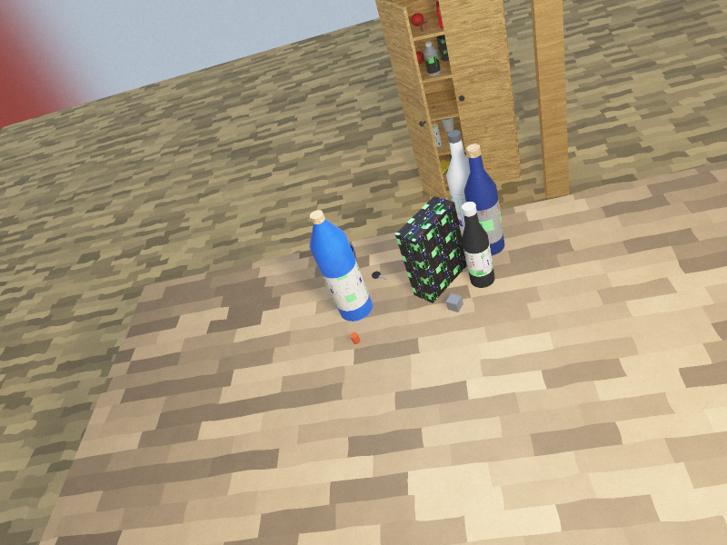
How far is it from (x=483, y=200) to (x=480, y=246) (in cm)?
11.8

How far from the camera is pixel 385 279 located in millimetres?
1469

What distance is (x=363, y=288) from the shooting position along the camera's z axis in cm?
135.4

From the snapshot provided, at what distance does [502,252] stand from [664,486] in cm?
65.4

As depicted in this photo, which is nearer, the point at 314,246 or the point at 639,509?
the point at 639,509

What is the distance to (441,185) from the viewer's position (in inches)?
113.43

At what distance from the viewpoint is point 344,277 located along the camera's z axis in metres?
1.295

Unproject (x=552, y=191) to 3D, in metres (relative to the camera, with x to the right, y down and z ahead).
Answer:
(0.940, -0.405, 2.790)

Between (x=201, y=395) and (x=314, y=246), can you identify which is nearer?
(x=314, y=246)

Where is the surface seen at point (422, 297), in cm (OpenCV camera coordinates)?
(14.5, 6.2, 138.1)

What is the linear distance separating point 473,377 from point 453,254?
0.317 metres

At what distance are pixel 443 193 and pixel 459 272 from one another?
156.8cm

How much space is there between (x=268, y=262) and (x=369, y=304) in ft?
1.369

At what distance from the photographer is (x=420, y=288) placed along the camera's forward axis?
1.356m

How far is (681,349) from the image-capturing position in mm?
1099

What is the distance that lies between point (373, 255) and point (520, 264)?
401 millimetres

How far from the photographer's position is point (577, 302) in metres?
1.249

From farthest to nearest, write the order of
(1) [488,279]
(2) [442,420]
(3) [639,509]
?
(1) [488,279], (2) [442,420], (3) [639,509]

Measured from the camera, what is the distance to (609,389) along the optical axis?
3.547 ft

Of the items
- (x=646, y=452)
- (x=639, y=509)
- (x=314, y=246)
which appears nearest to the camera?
(x=639, y=509)

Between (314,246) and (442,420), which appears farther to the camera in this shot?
(314,246)

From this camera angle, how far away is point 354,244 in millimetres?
1609

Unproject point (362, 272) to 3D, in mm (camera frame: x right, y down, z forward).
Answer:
(-4, -1, 1518)
